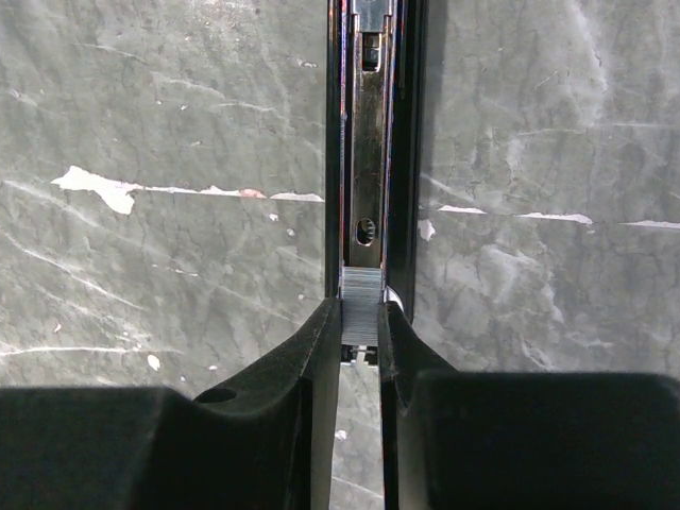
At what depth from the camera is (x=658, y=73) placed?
145mm

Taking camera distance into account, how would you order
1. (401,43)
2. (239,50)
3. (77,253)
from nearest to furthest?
1. (401,43)
2. (239,50)
3. (77,253)

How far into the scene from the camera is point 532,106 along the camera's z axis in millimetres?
156

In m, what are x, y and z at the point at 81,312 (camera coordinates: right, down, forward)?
(-0.117, 0.026, 0.220)

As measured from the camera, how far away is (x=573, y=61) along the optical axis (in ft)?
0.49

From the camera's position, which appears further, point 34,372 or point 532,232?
point 34,372

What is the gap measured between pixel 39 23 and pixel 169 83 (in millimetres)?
50

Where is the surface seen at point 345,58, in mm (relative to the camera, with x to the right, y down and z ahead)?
(2, -56, 132)

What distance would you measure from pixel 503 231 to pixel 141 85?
0.15 meters

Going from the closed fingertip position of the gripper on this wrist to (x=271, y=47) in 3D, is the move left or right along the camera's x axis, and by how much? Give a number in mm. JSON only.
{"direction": "left", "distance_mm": 31}

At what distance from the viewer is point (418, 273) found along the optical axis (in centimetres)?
18.6

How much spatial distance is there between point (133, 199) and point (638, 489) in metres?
0.20

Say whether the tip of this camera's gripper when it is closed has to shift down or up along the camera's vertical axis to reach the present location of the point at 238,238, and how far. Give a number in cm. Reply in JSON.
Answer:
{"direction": "up", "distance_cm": 2.5}

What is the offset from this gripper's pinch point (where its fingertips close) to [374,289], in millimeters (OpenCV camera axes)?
(4, -7, 2)

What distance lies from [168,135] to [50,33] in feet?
0.17

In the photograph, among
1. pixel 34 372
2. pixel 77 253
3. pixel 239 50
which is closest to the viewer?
pixel 239 50

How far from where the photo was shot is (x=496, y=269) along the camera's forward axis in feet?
0.59

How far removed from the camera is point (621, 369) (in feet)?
0.61

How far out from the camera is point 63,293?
21.7 centimetres

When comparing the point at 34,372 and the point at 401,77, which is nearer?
the point at 401,77

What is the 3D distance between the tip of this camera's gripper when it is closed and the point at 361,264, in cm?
1.5

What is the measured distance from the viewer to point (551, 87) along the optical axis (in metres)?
0.15

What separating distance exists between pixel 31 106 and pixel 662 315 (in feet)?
0.86

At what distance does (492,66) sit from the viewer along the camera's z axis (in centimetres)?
15.3

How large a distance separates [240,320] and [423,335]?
0.264 ft

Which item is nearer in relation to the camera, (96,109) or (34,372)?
(96,109)

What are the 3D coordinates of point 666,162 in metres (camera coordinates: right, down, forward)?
(0.117, -0.033, 0.155)
